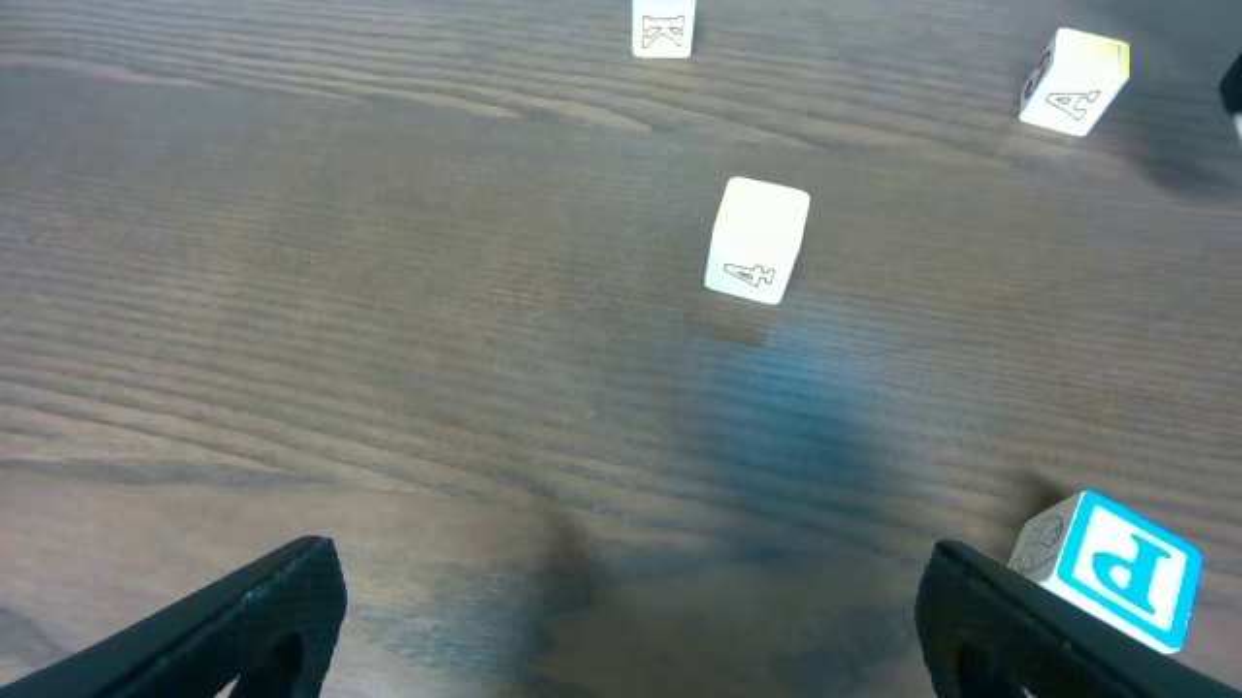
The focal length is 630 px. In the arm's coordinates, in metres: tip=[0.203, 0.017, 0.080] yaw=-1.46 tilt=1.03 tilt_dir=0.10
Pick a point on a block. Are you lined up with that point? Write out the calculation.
Block: at (1093, 551)
Where the gripper would land, going straight down: (617, 654)
Error right in the picture: about 0.120 m
Error up in the picture: about 0.020 m
Picture right, in the arm's axes = (cos(yaw), sin(yaw)) = (cos(-1.46), sin(-1.46)) = (0.111, -0.994)
Picture up, in the arm's axes = (-sin(yaw), cos(yaw)) = (0.994, 0.111)
Move = error right * picture right + error up * picture up = 0.120 * (0.111, -0.994) + 0.020 * (0.994, 0.111) = (0.033, -0.117) m
New position = tip + move = (0.203, 0.017) + (0.033, -0.117) = (0.236, -0.100) m
Distance to move = sqrt(0.033^2 + (-0.117)^2) = 0.122 m
Lined up (within 0.02 m)? 0.122 >= 0.02, so no
